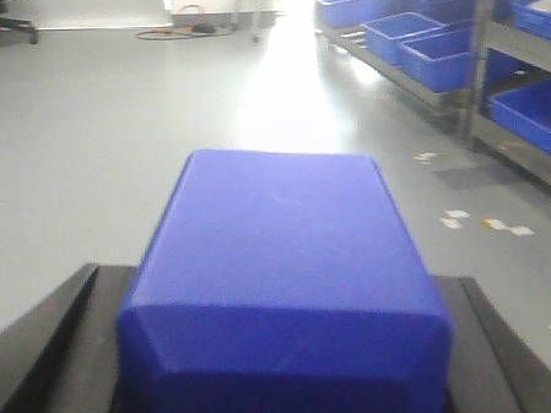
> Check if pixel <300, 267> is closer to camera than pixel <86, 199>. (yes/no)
yes
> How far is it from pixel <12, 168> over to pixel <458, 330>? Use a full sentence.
The real-world distance between pixel <12, 168> and pixel <458, 330> is approximately 2.62 m.
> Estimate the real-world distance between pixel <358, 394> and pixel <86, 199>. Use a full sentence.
The actual distance between pixel <358, 394> and pixel <86, 199> is close to 2.29 m.
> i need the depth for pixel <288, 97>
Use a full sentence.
Looking through the camera, pixel <288, 97> is about 3.30 m away.
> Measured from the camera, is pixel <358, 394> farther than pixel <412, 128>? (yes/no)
no
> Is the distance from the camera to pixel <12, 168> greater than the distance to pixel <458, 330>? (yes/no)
yes
